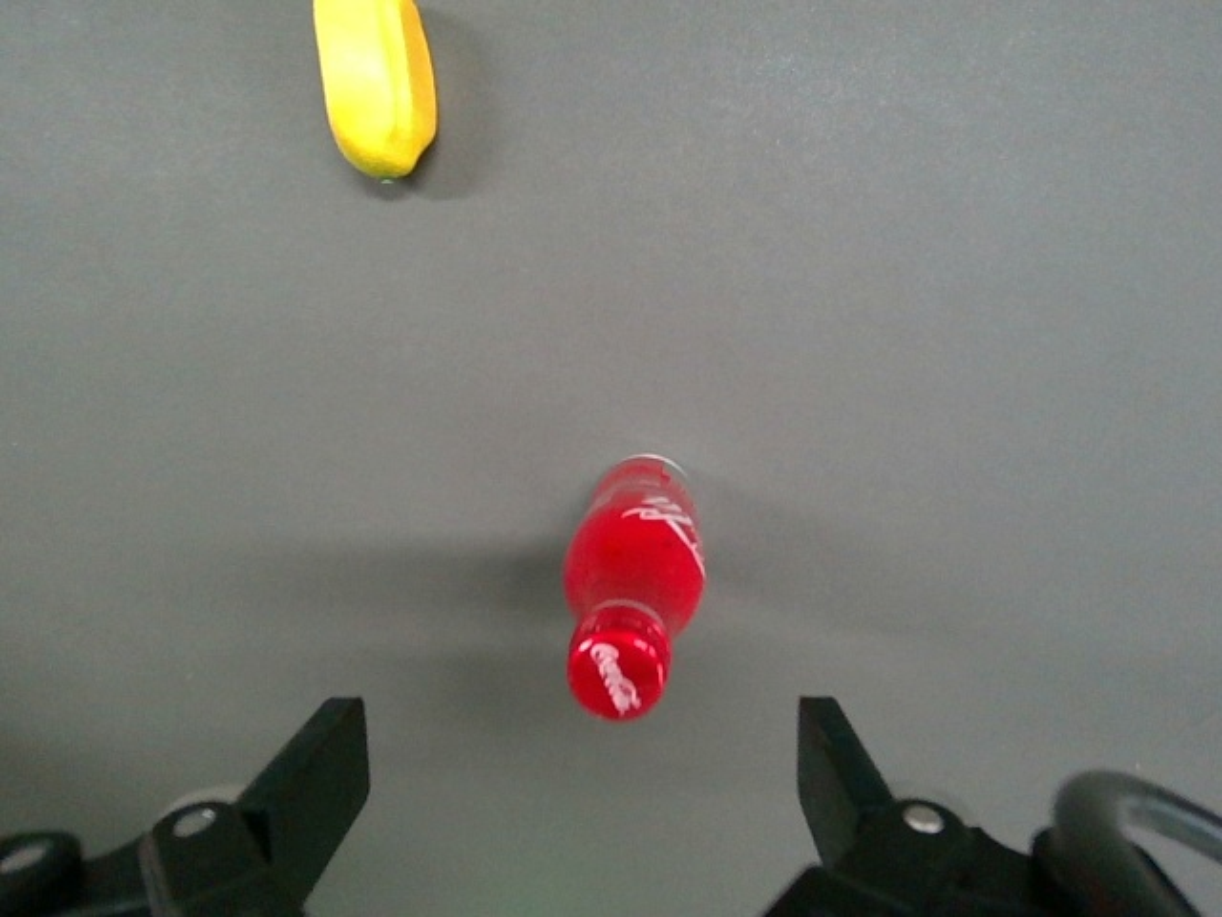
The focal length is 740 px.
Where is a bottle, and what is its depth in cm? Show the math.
Position in the image: (634, 562)
Opposite edges: (564, 587), (701, 587)
Apparent span = 701 - 564 = 137 px
Physical span ~ 4.7 cm
Distance = focal length * physical span / apparent span = 740 * 4.7 / 137 = 25.4 cm
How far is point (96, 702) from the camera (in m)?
0.41
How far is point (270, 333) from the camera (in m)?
0.37
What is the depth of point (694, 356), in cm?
35.9
